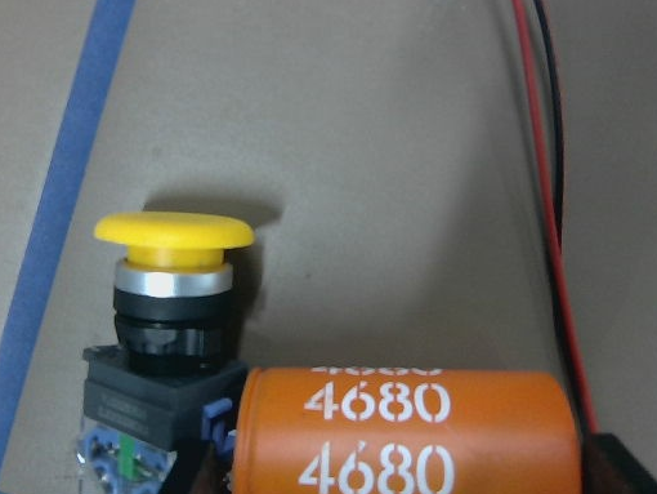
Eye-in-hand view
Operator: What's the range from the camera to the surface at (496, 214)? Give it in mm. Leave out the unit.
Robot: 172
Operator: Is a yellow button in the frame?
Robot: yes
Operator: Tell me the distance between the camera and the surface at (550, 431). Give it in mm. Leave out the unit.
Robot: 132
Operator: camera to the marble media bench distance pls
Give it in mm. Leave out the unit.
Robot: not in view
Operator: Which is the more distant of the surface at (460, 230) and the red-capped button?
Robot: no red-capped button in view
